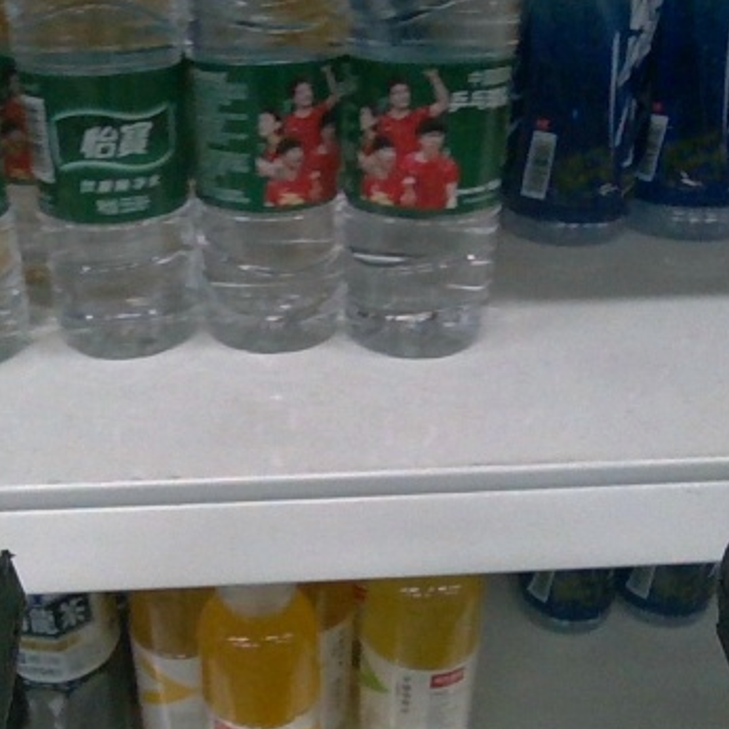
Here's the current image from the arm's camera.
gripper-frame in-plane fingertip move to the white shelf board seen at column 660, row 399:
right 135 millimetres, down 91 millimetres
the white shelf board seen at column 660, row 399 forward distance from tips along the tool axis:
204 millimetres
